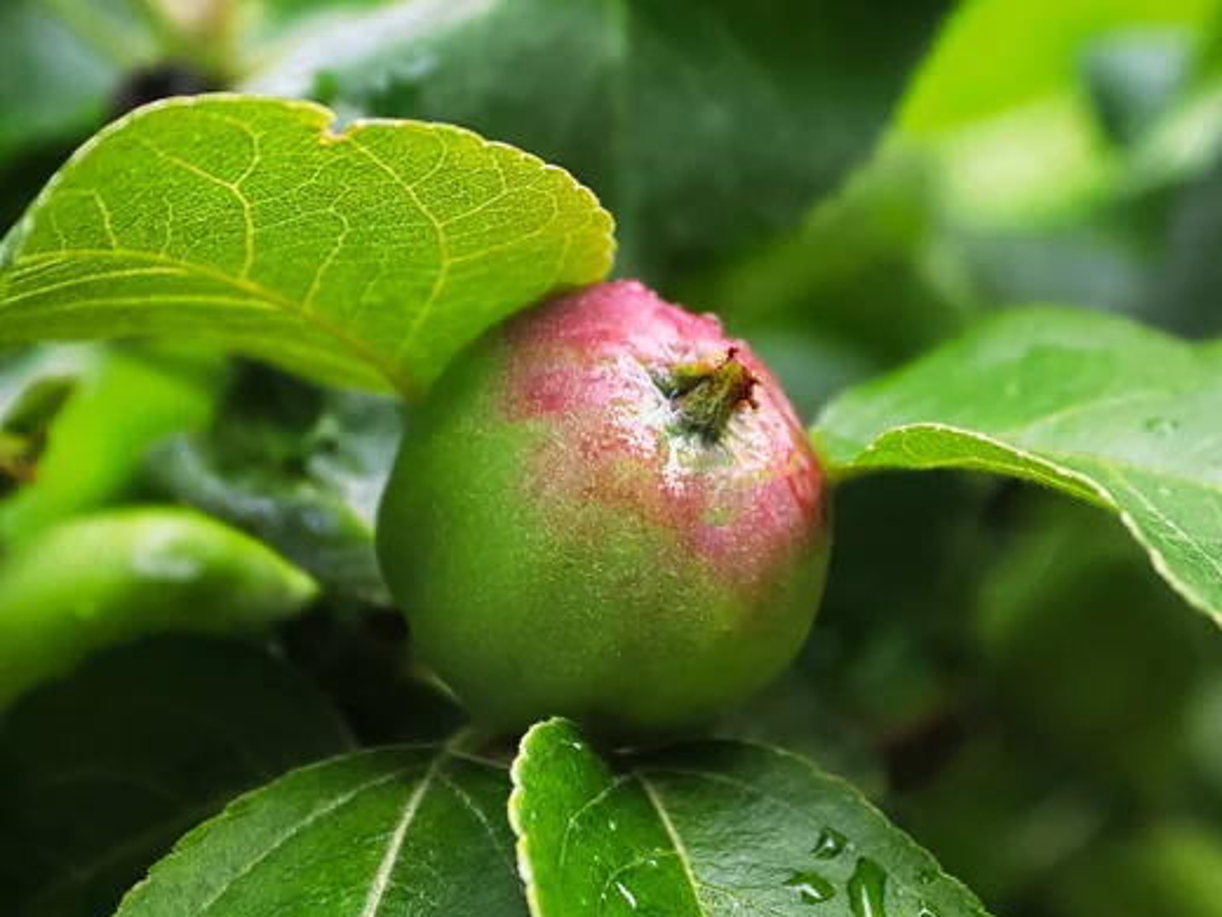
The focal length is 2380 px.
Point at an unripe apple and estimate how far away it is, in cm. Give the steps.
Location: (605, 518)
Edges: (388, 584), (811, 457)
Apparent size = sqrt((811 - 388)**2 + (584 - 457)**2) = 442 px
Real size ~ 3.5 cm
Distance from the camera = focal length * real size / apparent size = 2380 * 3.5 / 442 = 18.8 cm
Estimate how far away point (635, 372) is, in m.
0.189
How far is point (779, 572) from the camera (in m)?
0.190
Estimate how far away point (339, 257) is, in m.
0.193
